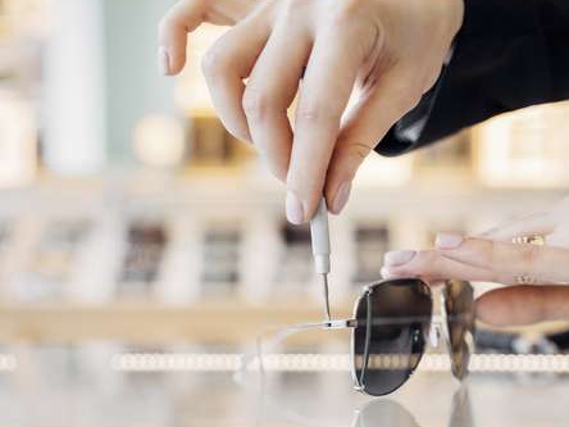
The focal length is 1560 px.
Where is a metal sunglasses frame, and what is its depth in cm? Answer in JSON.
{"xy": [351, 325], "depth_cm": 70.4}
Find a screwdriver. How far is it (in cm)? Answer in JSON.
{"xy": [322, 249], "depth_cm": 68.5}
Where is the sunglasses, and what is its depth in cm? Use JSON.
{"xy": [401, 330], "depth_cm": 73.2}
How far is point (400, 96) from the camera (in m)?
0.685
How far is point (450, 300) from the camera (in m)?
0.755
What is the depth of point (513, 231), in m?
0.717
